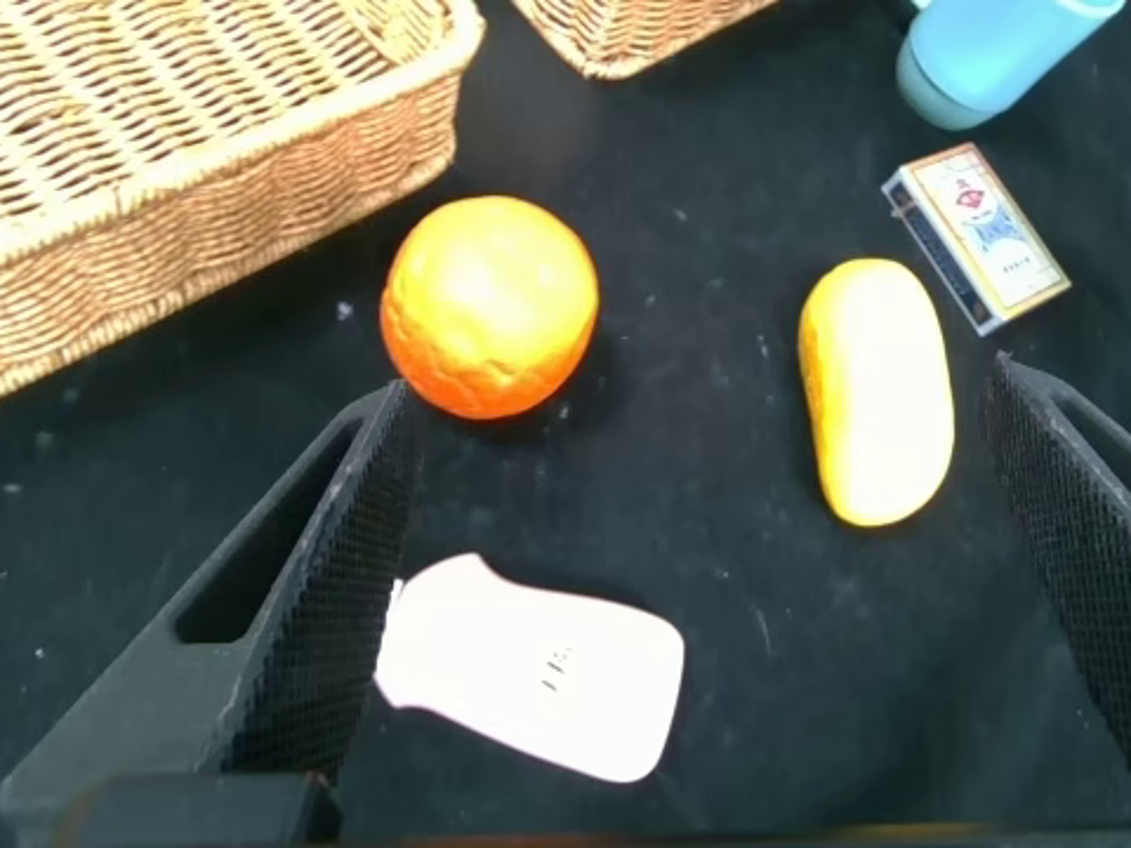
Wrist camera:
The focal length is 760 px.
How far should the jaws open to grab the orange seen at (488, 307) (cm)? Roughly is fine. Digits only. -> 7
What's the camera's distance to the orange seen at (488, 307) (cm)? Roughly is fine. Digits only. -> 23
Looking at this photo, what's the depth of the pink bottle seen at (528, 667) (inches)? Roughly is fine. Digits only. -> 9
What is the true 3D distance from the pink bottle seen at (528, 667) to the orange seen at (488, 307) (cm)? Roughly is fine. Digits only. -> 11
